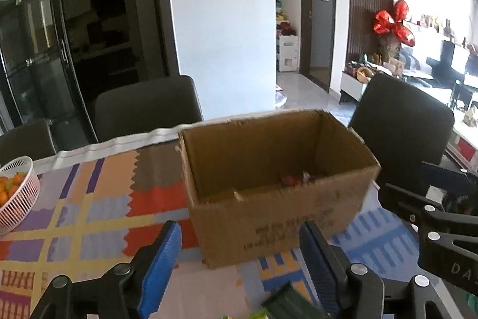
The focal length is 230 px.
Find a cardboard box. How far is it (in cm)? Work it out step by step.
Pixel: (235, 163)
Endpoints: (270, 115), (295, 247)
Size in pixels = √((295 - 270)² + (247 - 115)²) = 134 px
Physical size ≈ 19.9 cm
Depth = focal length · physical size / size in pixels = 230 · 19.9 / 134 = 34.2 cm
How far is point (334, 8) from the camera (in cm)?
201.9
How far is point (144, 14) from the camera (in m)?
1.12
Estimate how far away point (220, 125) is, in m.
0.33
